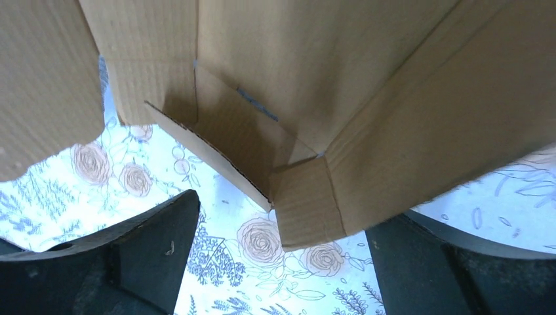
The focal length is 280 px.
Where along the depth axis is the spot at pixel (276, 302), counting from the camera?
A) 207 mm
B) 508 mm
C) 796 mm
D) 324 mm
A
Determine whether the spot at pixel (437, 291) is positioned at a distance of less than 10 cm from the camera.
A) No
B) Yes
B
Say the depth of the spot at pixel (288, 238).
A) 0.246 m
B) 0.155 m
B
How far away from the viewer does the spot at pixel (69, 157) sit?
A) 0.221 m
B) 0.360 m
A
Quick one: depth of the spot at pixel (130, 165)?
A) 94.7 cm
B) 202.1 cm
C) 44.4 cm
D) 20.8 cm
D
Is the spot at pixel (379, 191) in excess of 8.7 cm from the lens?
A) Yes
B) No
A
